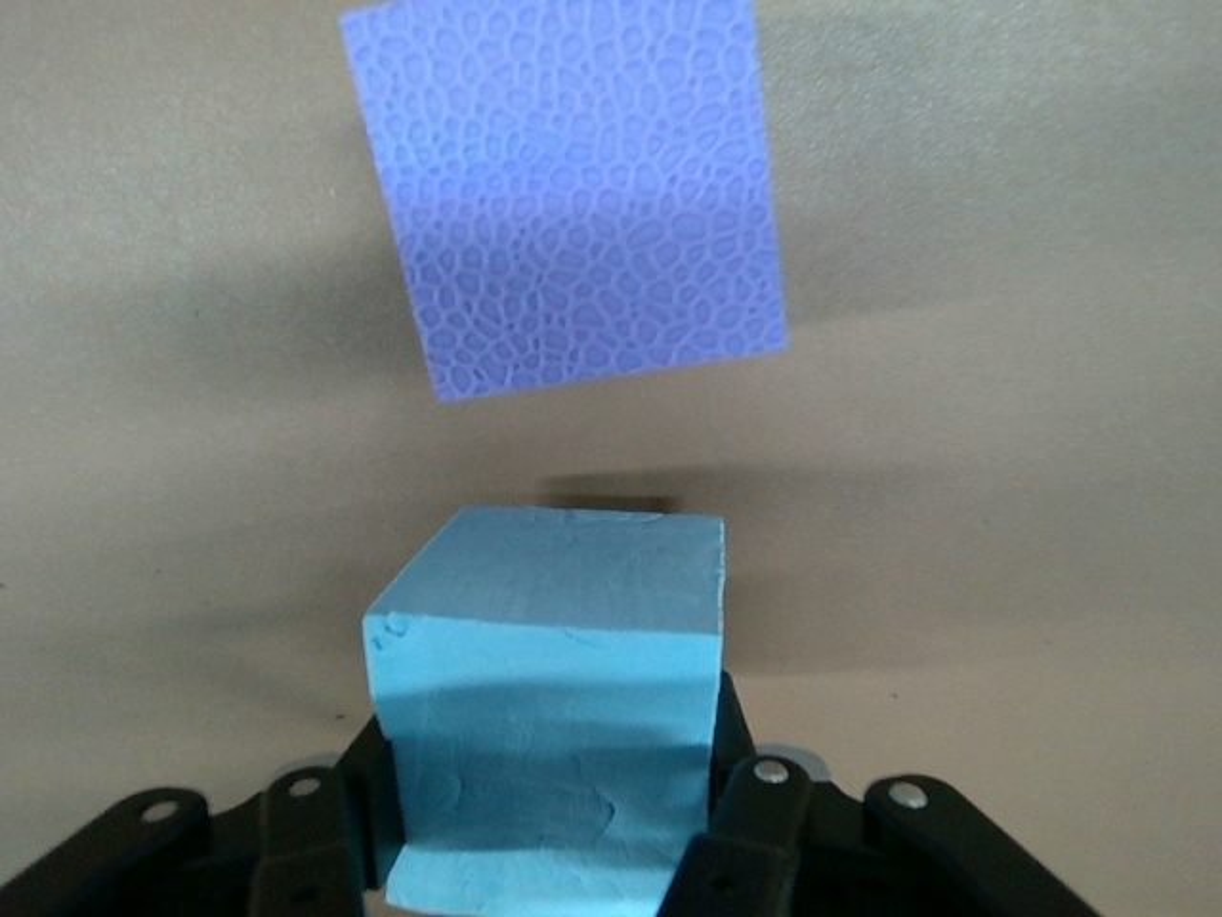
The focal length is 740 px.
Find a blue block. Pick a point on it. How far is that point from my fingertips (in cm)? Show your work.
Where the fingertips would meet: pixel (567, 730), depth ≈ 16.4 cm
Blue block: pixel (545, 644), depth ≈ 12.4 cm
Forward = object depth − fingertip depth = 12.4 − 16.4 = -4.0 cm
Right of the fingertips ≈ -0.1 cm
Down from the fingertips ≈ -2.9 cm
Total distance = √(forward² + right² + down²) = √((-4.0)² + (-0.1)² + (-2.9)²) = 4.9 cm
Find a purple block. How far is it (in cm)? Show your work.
Location: (569, 148)
Edge pixels: (388, 205), (766, 151)
Size in the image = √((766 − 388)² + (205 − 151)²) = 382 px
Real size ≈ 8.7 cm
Distance = focal length × real size ÷ size in the image = 740 × 8.7 ÷ 382 = 16.9 cm
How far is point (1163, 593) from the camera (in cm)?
18.8
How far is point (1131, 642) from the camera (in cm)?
19.3
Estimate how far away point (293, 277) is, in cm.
17.8
